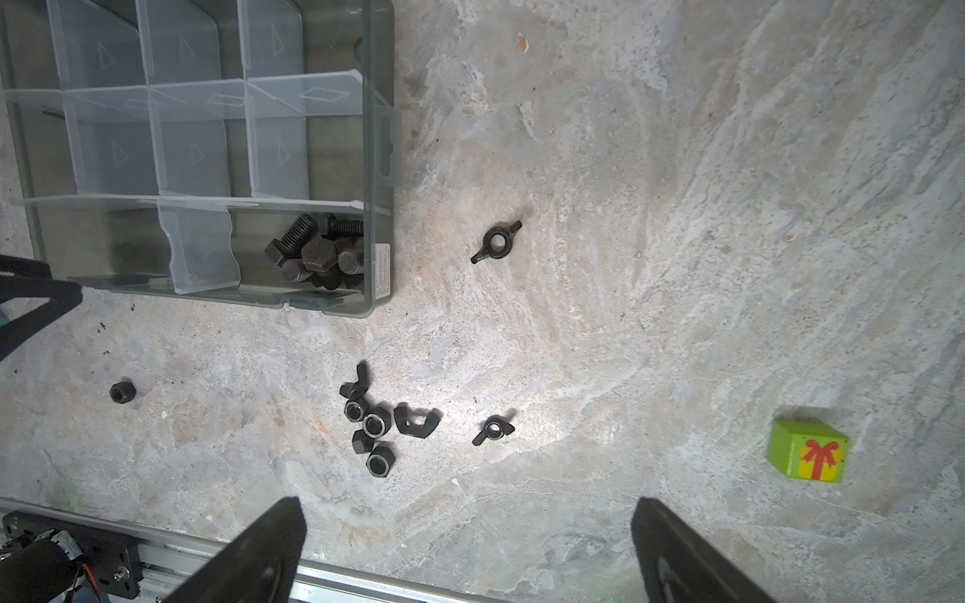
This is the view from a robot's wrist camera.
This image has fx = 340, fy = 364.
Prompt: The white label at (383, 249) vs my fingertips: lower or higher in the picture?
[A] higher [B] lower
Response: A

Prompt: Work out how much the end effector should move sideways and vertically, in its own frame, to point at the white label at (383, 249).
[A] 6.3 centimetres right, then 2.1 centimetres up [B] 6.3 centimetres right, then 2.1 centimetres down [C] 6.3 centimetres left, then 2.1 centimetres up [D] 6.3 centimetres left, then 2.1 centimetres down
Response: C

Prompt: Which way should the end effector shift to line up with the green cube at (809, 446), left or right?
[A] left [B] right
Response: B

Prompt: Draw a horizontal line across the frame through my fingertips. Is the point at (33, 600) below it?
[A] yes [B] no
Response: A

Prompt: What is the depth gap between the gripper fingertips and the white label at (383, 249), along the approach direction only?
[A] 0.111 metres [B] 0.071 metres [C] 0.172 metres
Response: C

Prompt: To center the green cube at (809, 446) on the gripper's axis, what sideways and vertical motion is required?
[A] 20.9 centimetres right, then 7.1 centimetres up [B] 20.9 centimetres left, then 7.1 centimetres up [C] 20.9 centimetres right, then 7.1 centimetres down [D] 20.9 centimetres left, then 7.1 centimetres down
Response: C

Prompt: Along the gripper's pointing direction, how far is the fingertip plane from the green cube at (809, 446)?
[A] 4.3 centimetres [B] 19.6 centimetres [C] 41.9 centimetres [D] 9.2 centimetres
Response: D

